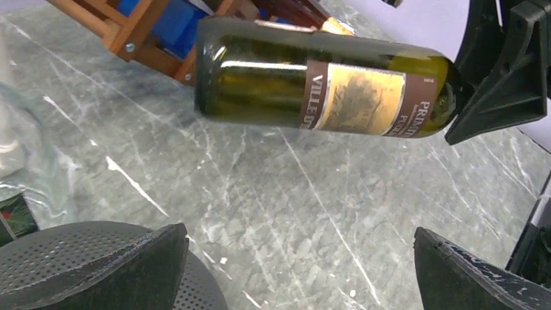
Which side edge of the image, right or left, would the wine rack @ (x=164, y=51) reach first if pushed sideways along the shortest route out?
Left.
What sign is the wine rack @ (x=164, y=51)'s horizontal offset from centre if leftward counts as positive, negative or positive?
Positive.
